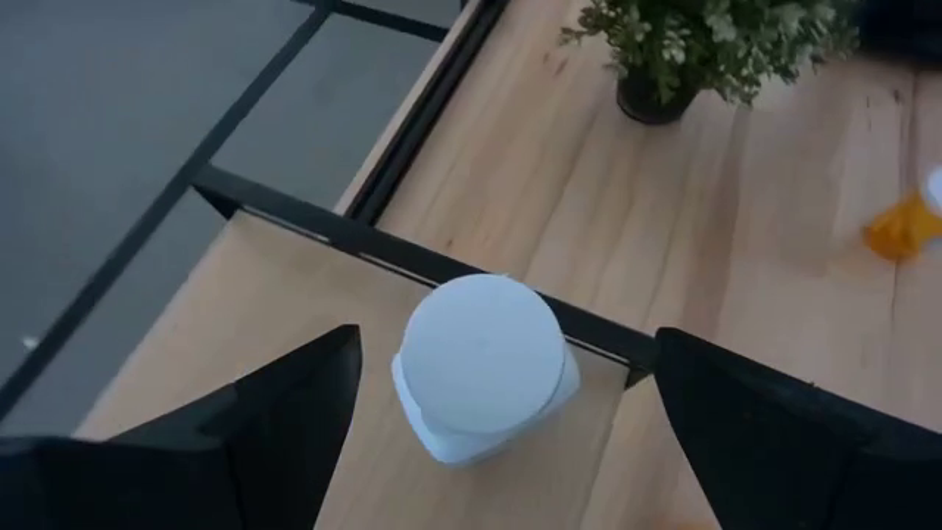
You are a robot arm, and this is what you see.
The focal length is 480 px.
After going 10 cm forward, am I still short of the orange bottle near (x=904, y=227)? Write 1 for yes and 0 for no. 1
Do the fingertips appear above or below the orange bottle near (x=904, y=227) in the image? In the image, the fingertips are below the orange bottle near (x=904, y=227).
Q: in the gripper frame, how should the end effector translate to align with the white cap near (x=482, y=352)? 0.8 cm to the left and 0.1 cm down, then it's aligned.
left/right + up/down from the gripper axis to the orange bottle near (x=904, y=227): The in-plane displacement from the gripper axis to the orange bottle near (x=904, y=227) amounts to 29.5 cm to the right and 3.1 cm down.
